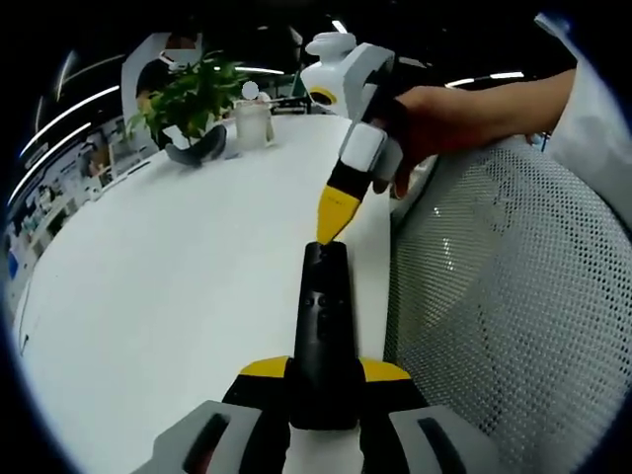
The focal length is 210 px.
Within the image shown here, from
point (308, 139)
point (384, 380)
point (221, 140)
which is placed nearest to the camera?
point (384, 380)

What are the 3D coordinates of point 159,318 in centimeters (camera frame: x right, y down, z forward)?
(-14.8, 5.7, 13.5)

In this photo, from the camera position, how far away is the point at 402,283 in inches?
7.29

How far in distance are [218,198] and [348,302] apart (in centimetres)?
26.1

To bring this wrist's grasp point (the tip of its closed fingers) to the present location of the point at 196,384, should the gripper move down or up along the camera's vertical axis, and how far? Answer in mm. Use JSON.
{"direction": "down", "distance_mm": 39}

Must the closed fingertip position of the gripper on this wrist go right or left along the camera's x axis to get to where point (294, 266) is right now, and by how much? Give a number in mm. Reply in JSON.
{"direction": "left", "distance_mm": 26}

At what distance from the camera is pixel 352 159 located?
0.13 meters

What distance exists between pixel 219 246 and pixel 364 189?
16.1cm

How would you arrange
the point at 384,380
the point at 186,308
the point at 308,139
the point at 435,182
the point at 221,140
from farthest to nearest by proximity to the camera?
the point at 308,139
the point at 221,140
the point at 435,182
the point at 186,308
the point at 384,380

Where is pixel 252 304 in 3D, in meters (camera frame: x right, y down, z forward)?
(-0.059, 0.040, 0.155)

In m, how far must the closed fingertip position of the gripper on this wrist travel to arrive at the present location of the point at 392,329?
0.06

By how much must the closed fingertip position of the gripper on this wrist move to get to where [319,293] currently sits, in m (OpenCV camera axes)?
(-0.002, -0.024, 0.011)

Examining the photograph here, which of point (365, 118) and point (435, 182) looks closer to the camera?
point (365, 118)

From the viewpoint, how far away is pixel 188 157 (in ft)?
1.23

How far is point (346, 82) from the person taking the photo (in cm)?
11.8

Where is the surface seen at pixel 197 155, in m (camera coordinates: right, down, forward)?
(-0.329, -0.249, 0.414)

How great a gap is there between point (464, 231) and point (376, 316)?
0.10 meters

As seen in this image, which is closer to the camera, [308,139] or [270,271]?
[270,271]

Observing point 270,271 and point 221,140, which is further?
point 221,140

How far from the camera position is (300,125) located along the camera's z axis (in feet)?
2.53

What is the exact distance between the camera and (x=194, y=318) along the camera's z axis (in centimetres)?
14.1

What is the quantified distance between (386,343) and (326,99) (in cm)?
20.8

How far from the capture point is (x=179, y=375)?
0.338 feet

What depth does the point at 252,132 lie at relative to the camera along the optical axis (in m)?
0.45

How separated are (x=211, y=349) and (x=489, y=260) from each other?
0.21 m

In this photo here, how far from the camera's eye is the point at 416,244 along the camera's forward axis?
0.19 m
